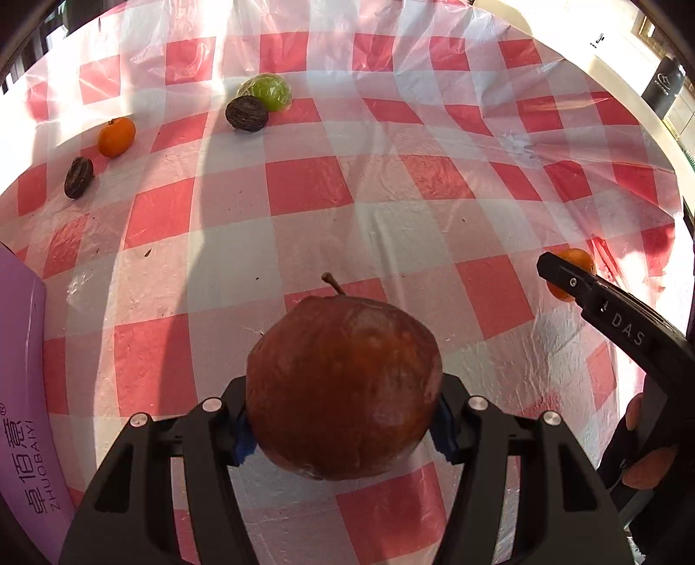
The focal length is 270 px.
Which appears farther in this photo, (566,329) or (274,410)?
(566,329)

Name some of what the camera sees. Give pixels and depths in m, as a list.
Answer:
- red-and-white checked tablecloth [313,191]: 0.177 m

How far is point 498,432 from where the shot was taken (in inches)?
2.39

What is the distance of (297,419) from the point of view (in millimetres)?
63

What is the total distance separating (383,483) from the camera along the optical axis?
109mm

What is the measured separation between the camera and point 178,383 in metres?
0.115

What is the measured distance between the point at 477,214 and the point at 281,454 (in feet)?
0.694

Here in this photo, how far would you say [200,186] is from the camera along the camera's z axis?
0.551 feet

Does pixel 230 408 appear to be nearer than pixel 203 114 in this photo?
Yes

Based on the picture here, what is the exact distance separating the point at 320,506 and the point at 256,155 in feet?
0.783

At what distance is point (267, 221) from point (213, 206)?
4.3cm

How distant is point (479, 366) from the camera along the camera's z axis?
143mm

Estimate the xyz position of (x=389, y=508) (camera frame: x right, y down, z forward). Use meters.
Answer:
(0.023, 0.116, 0.103)

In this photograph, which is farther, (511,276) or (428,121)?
(428,121)

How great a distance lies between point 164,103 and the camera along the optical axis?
19.2 cm

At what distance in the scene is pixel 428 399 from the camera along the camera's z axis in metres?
0.072

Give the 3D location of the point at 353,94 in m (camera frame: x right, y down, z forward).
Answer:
(0.008, -0.220, 0.250)

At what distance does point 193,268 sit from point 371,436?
0.136m
